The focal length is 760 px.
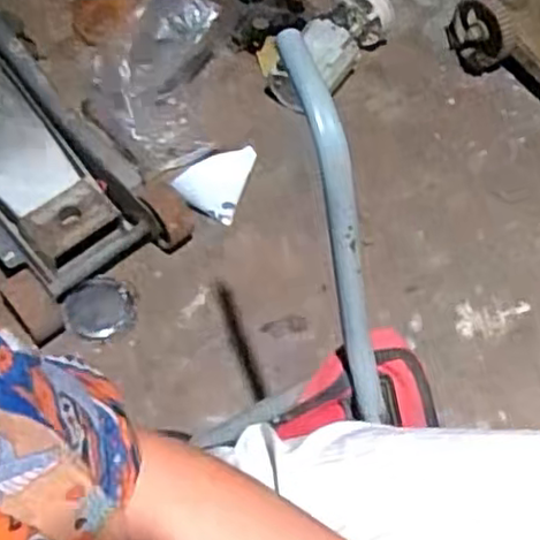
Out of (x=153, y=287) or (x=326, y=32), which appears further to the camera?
(x=326, y=32)

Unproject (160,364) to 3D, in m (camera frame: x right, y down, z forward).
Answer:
(-0.141, 0.120, 0.984)

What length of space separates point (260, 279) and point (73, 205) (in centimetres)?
27.4

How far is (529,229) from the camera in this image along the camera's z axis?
3.659 ft

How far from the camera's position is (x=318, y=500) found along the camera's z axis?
1.412ft

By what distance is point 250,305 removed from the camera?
3.359 ft

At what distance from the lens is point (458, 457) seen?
1.393ft

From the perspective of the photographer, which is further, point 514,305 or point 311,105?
point 514,305

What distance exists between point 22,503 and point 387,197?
0.899 meters

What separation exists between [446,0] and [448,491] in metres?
1.107

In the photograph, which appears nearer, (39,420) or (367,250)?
(39,420)

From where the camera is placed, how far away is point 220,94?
1247mm

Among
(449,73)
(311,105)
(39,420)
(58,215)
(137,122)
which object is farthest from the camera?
(449,73)

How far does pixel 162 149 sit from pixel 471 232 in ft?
1.531

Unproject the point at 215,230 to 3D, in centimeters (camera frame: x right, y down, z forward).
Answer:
(-7.9, -5.8, 110.1)

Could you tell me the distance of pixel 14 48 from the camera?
3.508 ft

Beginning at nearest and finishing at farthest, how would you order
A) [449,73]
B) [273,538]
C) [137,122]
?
1. [273,538]
2. [137,122]
3. [449,73]

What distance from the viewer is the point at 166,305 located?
1.018 meters

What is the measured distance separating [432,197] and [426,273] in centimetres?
13.2

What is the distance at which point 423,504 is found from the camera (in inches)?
16.16

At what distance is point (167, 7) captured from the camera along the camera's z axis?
42.78 inches

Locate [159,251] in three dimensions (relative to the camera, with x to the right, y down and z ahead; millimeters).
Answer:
(-153, -26, 1045)

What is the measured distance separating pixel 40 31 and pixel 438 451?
3.756 ft
